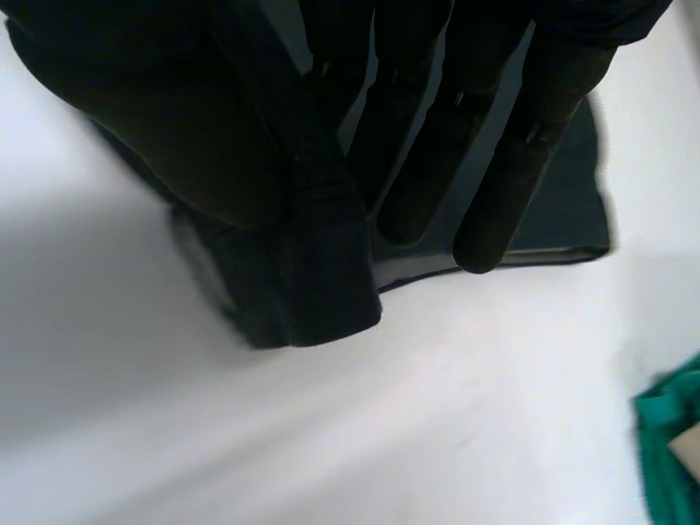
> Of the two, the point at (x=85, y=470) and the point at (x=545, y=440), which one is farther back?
The point at (x=545, y=440)
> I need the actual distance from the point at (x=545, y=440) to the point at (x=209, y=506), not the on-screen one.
22cm
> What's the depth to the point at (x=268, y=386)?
20cm
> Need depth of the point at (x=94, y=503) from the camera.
16cm
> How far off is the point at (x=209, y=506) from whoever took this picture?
18cm
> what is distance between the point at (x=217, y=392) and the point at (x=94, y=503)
6cm
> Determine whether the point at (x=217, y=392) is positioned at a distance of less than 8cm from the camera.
No
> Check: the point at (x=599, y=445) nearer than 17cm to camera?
No
